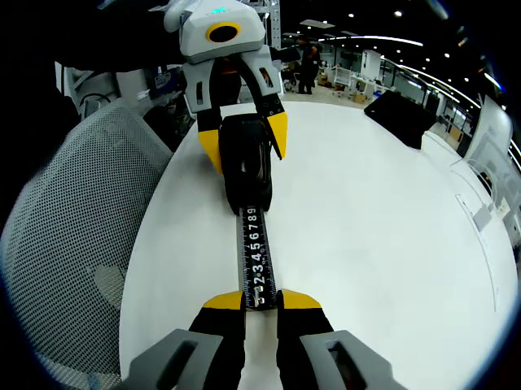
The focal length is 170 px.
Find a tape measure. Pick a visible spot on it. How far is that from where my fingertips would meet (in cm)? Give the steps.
Where the fingertips would meet: at (267, 284), depth ≈ 12.5 cm
Tape measure: at (257, 268), depth ≈ 12.8 cm
Ahead = object depth − fingertip depth = 12.8 − 12.5 = 0.3 cm
Right of the fingertips ≈ -0.8 cm
Down from the fingertips ≈ -1.3 cm
Distance = √(ahead² + right² + down²) = √(0.3² + (-0.8)² + (-1.3)²) = 1.6 cm
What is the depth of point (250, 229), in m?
0.153
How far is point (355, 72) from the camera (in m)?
2.853
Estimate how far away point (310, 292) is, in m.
0.125
